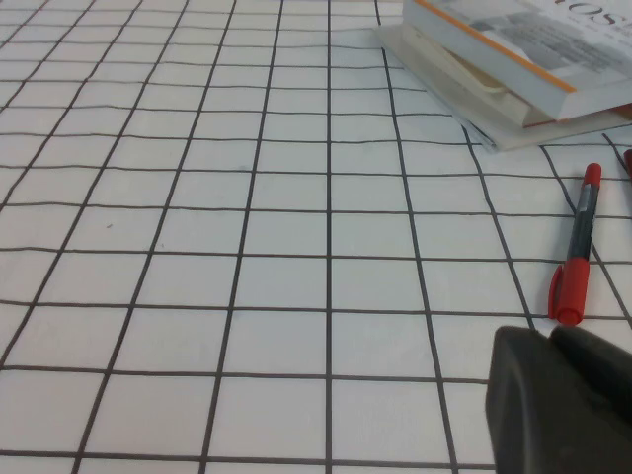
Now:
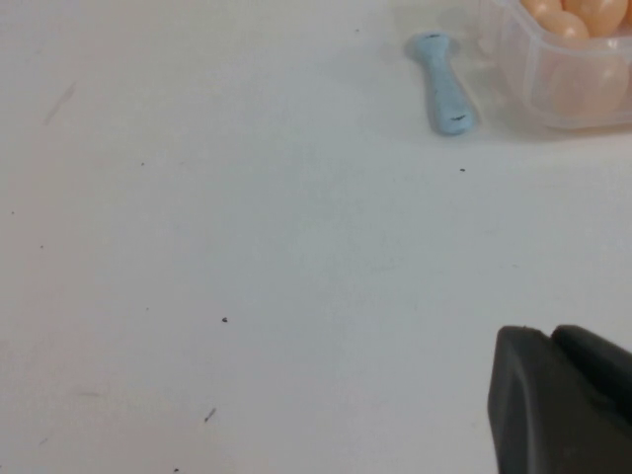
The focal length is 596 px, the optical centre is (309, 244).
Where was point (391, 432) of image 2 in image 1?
[400, 422]
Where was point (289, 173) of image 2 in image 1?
[305, 161]
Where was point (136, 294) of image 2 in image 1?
[148, 275]
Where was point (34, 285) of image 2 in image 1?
[46, 261]
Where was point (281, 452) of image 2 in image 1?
[289, 437]
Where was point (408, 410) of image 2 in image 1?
[417, 401]
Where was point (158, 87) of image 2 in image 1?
[175, 70]
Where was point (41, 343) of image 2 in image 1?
[53, 318]
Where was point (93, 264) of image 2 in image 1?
[106, 242]
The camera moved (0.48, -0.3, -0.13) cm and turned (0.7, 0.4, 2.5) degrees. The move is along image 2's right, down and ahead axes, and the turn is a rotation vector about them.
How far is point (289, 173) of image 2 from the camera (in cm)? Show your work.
In image 1: (305, 161)
Lens distortion: small
Without the rotation = (305, 161) rotated by (-0.7, -0.4, -2.5) degrees = (297, 169)
Parallax in x = 297 - 289 = 8 px, too small to triangulate
Estimated depth ≈ 39.5 cm
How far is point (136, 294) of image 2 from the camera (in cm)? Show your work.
In image 1: (148, 275)
Lens distortion: small
Without the rotation = (148, 275) rotated by (-0.7, -0.4, -2.5) degrees = (145, 289)
Parallax in x = 145 - 136 = 9 px, too small to triangulate
Estimated depth ≈ 31.4 cm
